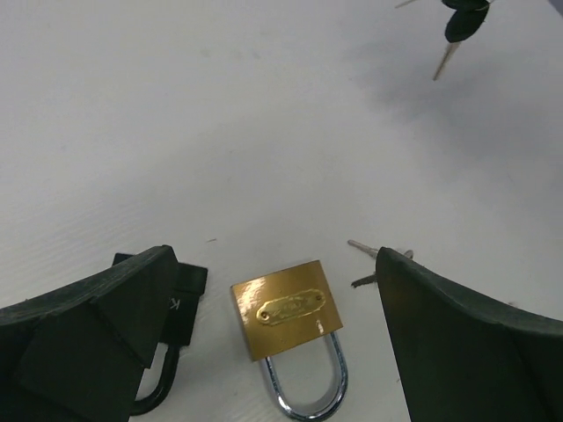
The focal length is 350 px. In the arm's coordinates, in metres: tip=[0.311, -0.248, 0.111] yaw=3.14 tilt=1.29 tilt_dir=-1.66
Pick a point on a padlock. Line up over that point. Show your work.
Padlock: pixel (286, 307)
Where the gripper would land: (243, 287)
Offset right in the image: about 0.028 m
Offset up in the image: about -0.012 m
Image right, in the arm's axes = (cos(yaw), sin(yaw)) = (cos(3.14), sin(3.14)) = (-1.000, 0.002)
Image up, in the arm's axes = (-sin(yaw), cos(yaw)) = (-0.002, -1.000)
Move = offset right * image right + offset up * image up = 0.028 * (-1.000, 0.002) + (-0.012) * (-0.002, -1.000) = (-0.028, 0.012) m
Target = tip + move = (0.311, -0.248) + (-0.028, 0.012) = (0.283, -0.236) m
Length of the move = sqrt((-0.028)^2 + 0.012^2) = 0.030 m
Lined up before the move (within 0.02 m)? 0.030 >= 0.02, so no
